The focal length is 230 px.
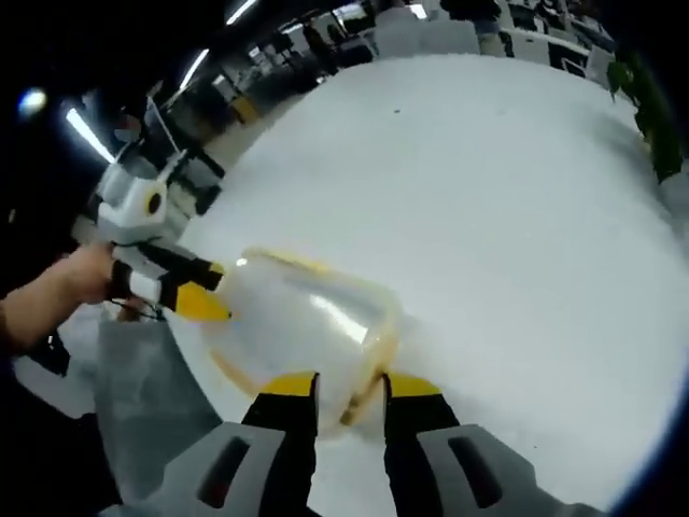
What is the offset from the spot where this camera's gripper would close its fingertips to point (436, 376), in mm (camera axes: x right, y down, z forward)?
(63, 37, 36)

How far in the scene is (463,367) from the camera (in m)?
0.157

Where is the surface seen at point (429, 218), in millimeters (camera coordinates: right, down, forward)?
(89, -52, 236)

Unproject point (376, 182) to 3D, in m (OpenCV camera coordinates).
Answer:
(0.039, -0.113, 0.295)

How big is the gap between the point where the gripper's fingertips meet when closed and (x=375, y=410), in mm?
82

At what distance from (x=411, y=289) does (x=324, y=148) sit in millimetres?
334

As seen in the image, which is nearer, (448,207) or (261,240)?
(448,207)

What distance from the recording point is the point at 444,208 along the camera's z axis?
0.767ft

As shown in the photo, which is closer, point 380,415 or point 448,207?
point 380,415

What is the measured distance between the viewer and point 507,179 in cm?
21.4

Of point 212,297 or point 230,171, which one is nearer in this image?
point 212,297

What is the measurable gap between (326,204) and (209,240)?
0.293 metres

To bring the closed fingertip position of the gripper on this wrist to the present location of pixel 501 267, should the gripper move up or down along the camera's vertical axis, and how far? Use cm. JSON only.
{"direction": "up", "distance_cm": 5.3}

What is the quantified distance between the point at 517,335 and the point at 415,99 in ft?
1.567

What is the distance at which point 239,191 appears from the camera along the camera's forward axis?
1.553ft

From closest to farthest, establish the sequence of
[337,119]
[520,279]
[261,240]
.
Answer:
[520,279] < [261,240] < [337,119]

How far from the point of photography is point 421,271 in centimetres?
21.3

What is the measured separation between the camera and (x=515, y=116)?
0.826 feet

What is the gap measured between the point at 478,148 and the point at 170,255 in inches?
16.44

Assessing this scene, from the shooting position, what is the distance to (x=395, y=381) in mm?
93

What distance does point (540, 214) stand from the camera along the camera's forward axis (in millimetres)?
178

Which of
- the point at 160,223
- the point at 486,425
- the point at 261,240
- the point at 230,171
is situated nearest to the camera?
the point at 486,425

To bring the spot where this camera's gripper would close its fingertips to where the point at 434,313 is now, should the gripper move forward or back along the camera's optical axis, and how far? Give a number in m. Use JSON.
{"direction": "forward", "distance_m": 0.062}

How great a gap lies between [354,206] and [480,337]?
0.214 metres

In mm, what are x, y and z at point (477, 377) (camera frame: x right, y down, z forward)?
(106, 91, 148)

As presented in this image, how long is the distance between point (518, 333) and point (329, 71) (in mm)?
4514

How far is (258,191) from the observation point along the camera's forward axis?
0.426 metres
